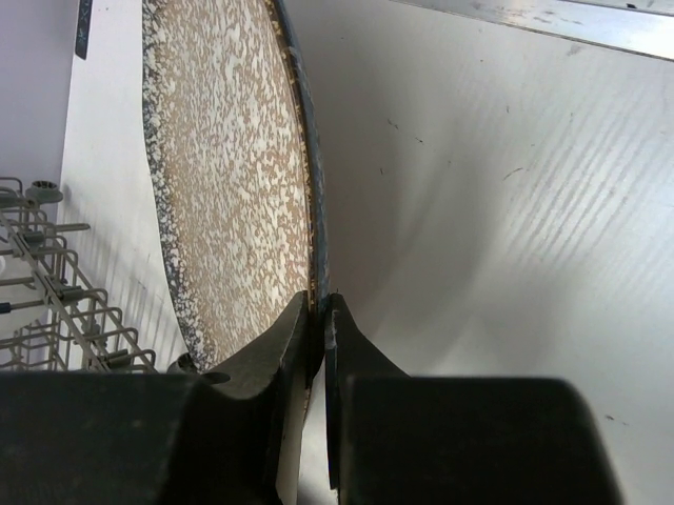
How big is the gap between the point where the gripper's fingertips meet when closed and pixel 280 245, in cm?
2.9

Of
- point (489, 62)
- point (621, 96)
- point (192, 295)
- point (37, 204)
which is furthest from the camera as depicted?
point (37, 204)

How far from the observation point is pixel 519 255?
0.172 metres

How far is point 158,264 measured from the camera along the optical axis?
368 millimetres

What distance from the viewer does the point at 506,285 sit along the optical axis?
6.95 inches

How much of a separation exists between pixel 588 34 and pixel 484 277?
0.101 meters

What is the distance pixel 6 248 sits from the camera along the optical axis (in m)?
0.410

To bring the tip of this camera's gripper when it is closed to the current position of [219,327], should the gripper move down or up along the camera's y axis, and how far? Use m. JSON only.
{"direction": "down", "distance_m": 0.027}

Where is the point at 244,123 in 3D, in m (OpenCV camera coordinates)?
(-0.039, -0.057, 0.172)

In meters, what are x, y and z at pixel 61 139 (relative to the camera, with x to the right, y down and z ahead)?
(-0.330, -0.143, 0.489)

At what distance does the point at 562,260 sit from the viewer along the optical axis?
0.161 metres

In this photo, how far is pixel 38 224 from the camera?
0.425 meters

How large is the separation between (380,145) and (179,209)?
0.164 metres

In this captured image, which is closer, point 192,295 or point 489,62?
point 489,62

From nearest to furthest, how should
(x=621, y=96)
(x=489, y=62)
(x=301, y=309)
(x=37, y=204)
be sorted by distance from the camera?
1. (x=301, y=309)
2. (x=621, y=96)
3. (x=489, y=62)
4. (x=37, y=204)

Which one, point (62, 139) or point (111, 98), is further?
point (62, 139)

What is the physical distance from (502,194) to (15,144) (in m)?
0.533

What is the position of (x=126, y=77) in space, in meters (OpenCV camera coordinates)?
(-0.195, -0.168, 0.378)

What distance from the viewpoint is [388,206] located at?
21.1 centimetres

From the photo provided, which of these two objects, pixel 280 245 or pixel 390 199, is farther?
pixel 390 199

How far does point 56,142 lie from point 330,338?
1.740ft

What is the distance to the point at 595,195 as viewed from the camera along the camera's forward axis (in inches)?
6.01

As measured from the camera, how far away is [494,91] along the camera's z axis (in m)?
0.173

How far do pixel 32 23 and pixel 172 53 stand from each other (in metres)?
0.310

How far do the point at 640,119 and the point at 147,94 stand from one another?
291 millimetres

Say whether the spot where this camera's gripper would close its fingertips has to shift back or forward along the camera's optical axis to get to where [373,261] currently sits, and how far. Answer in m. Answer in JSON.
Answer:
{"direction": "forward", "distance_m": 0.070}

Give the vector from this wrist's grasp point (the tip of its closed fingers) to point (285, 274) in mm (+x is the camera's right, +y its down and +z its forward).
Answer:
(-14, -11, 12)
